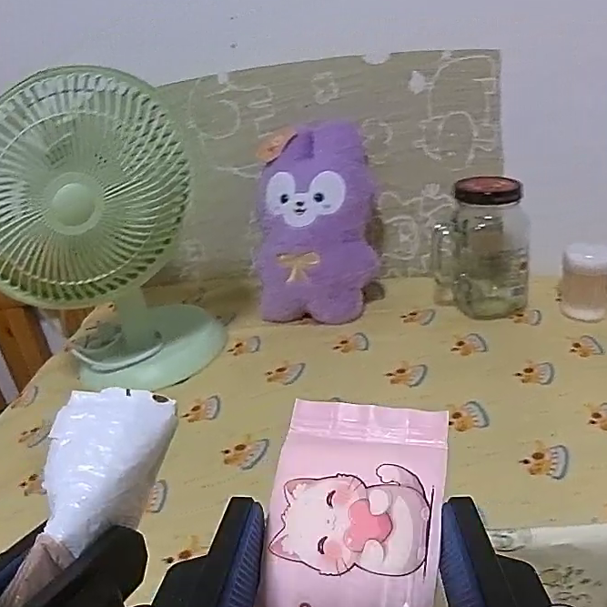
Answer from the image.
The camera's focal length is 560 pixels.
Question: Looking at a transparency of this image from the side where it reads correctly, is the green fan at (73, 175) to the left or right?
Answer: left

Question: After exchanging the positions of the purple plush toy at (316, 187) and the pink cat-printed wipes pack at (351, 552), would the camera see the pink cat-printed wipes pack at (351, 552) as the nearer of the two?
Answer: no

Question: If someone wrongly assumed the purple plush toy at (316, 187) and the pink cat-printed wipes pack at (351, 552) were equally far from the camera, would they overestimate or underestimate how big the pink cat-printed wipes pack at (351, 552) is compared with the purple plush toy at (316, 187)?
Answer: overestimate

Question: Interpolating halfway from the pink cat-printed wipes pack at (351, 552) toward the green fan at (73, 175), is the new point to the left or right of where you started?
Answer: left

